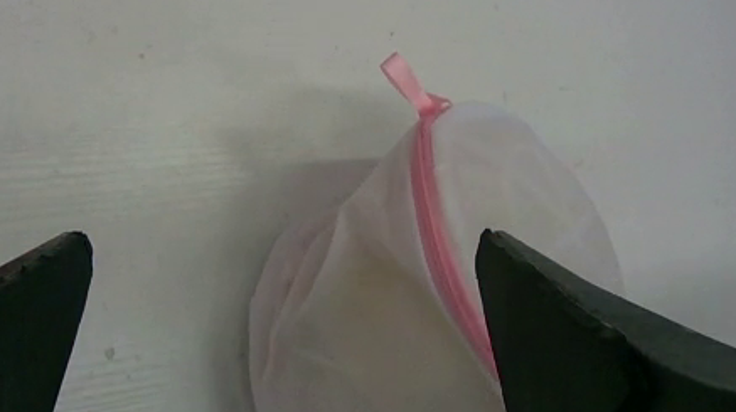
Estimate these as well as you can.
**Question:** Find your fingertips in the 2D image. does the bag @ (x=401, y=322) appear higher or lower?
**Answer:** lower

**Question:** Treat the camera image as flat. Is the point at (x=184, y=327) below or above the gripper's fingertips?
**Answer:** below

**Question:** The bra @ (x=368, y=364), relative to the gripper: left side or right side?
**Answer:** right

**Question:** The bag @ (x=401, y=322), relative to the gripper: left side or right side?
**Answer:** right

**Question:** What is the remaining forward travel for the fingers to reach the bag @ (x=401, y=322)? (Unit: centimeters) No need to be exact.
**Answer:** roughly 4 cm

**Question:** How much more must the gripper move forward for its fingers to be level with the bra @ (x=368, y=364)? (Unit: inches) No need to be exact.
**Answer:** roughly 1 in

